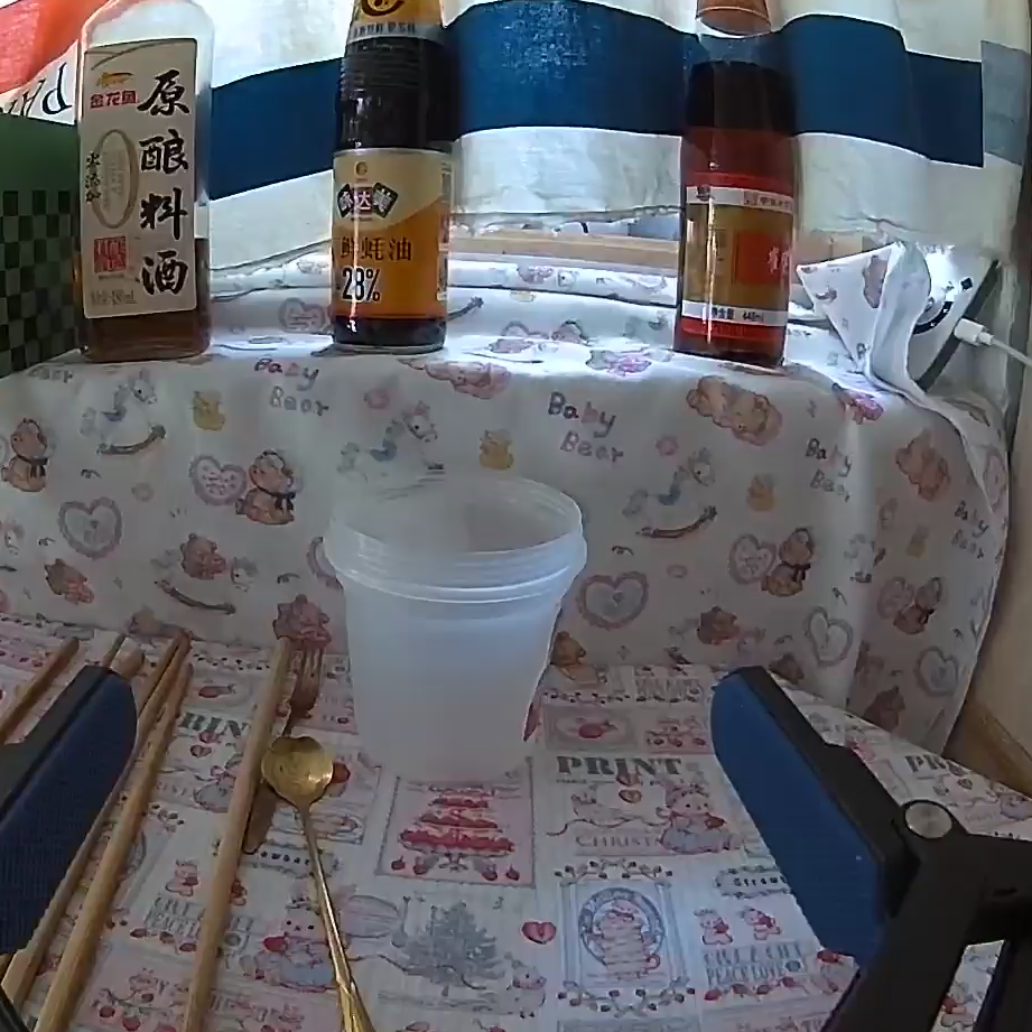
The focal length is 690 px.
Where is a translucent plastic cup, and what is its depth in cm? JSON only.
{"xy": [454, 568], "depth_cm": 21.6}
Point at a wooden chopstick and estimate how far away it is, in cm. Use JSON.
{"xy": [248, 781], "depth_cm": 23.9}
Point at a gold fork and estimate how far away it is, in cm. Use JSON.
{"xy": [310, 665], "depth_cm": 32.7}
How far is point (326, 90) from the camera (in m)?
0.34
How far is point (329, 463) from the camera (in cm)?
30.9
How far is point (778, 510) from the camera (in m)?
0.31
